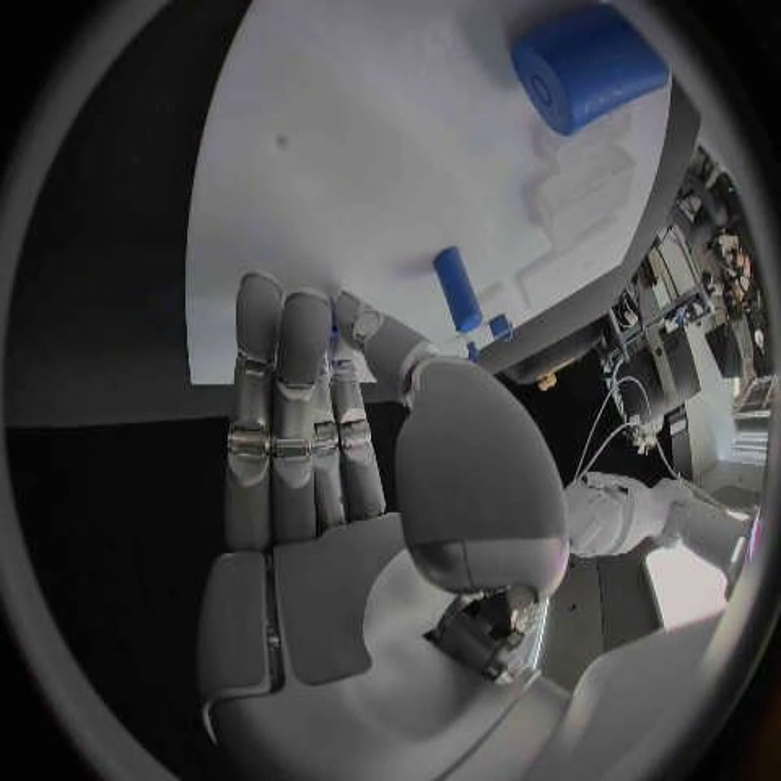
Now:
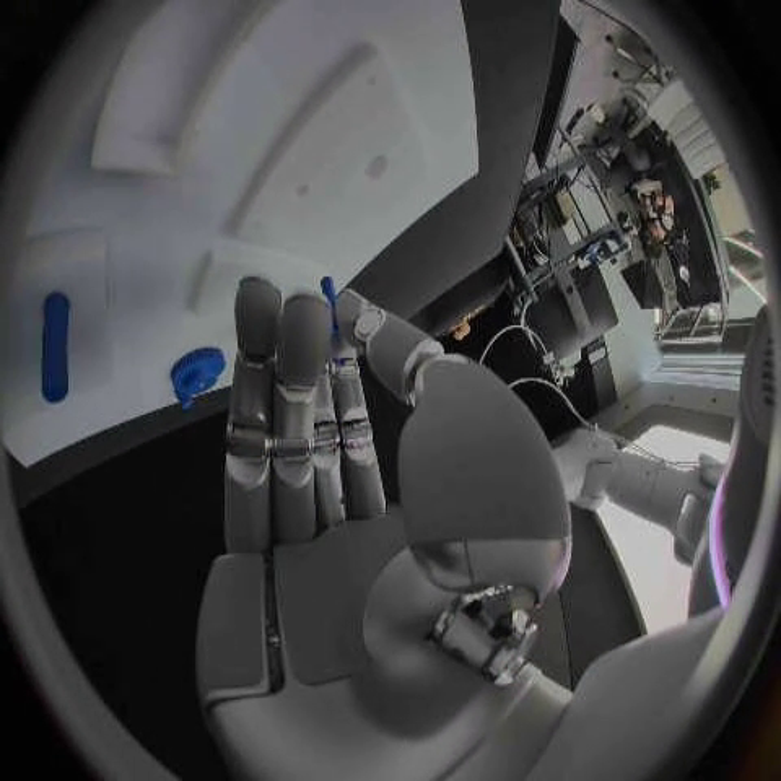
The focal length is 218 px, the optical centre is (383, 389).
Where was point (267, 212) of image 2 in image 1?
[538, 273]
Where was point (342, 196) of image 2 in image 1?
[564, 274]
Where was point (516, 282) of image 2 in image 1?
[609, 340]
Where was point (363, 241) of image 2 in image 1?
[550, 300]
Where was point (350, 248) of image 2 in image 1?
[543, 302]
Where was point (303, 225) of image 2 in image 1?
[541, 285]
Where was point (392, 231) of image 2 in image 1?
[564, 296]
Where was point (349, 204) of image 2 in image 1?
[563, 278]
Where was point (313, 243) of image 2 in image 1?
[535, 295]
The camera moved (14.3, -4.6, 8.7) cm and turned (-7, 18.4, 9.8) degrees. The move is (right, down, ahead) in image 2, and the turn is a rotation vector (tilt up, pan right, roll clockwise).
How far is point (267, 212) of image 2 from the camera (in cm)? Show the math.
In image 1: (538, 273)
Lens distortion: too large to triangulate
Estimated depth ≈ 10.5 cm
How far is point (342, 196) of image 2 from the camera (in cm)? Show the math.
In image 1: (564, 274)
Lens distortion: too large to triangulate
Estimated depth ≈ 12.8 cm
